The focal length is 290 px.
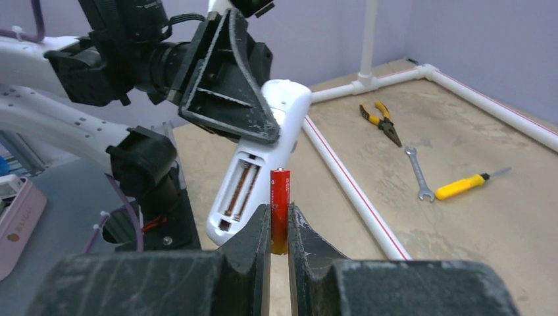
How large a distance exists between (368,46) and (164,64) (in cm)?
52.0

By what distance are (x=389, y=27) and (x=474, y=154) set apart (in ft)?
1.596

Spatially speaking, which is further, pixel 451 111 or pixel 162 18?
pixel 451 111

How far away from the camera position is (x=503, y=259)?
366 millimetres

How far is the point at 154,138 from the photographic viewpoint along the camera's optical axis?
16.56 inches

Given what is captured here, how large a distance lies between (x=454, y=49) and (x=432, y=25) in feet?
0.313

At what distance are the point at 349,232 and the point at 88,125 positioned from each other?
0.404m

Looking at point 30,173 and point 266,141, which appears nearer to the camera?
point 266,141

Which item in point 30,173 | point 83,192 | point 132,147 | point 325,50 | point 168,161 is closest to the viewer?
point 132,147

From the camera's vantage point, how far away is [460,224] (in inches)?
16.16

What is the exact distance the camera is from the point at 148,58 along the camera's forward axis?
28.0cm

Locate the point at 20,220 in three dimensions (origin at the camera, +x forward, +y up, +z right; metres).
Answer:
(0.467, -0.096, -0.437)

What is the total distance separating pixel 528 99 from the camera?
0.612m

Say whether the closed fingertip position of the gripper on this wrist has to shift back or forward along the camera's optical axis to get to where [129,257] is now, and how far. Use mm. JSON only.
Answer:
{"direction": "back", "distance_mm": 114}

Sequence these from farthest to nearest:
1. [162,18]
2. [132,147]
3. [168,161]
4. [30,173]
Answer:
[30,173], [168,161], [132,147], [162,18]

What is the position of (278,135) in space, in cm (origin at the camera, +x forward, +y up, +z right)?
(20.8, 1.9, -0.5)

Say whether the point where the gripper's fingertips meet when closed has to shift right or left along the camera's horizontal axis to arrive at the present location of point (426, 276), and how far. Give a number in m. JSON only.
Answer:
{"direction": "right", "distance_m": 0.018}

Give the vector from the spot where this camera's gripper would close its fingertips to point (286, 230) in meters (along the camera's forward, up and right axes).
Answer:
(-0.045, 0.002, 0.003)

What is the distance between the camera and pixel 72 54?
0.297m

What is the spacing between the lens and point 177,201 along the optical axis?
48.8cm

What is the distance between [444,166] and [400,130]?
0.126 m

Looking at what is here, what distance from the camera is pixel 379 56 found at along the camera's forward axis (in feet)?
2.839

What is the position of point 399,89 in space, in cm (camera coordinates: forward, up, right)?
(72.1, 18.3, 29.1)

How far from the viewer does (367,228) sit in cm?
42.1

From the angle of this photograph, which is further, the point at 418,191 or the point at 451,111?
the point at 451,111

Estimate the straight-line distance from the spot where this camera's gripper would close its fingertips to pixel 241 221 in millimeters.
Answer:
70

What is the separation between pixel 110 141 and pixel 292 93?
1.004 ft
